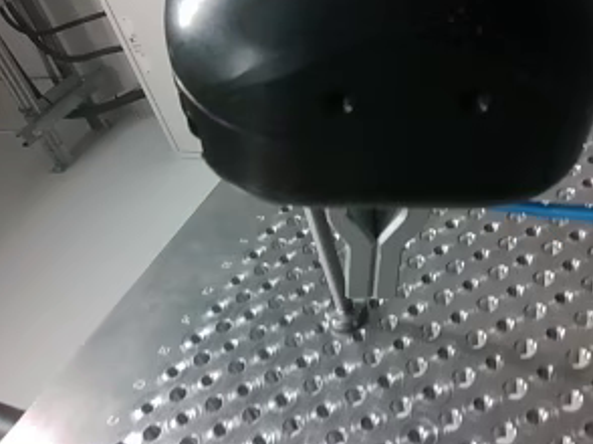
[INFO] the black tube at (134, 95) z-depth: 203 cm.
